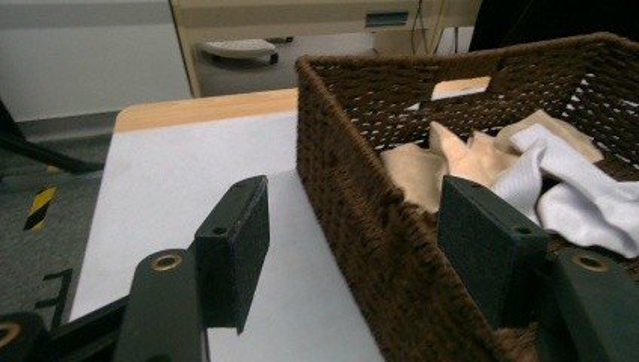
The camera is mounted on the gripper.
Identify the one closer to the camera: the spot at pixel (514, 154) or the spot at pixel (476, 251).
=> spot at pixel (476, 251)
From where this photo was taken, how far away is the spot at pixel (556, 125) in millimeters? Number only.
=> 384
Estimate the distance between the camera and the spot at pixel (91, 127). Use millimeters. Number only.
=> 1388
Looking at this photo, would you say the spot at pixel (487, 162) is nearer to the camera than the spot at pixel (17, 94)? Answer yes or no.
=> Yes
